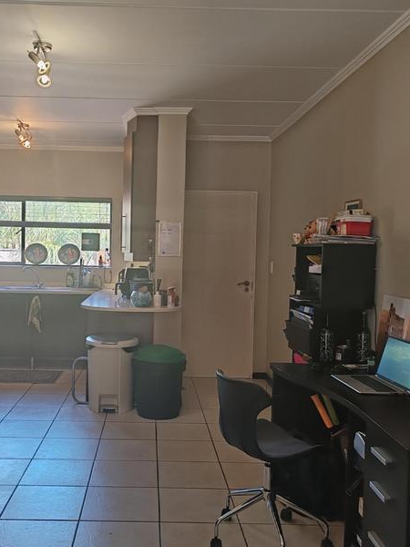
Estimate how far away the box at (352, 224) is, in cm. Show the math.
Opposite edges: (336, 225), (373, 225)
Actual size ~ 21.9 cm
Size in the image = 373 - 336 = 37 px
Focal length ~ 570 px
Depth = focal length * actual size / size in the image = 570 * 21.9 / 37 = 337.4 cm
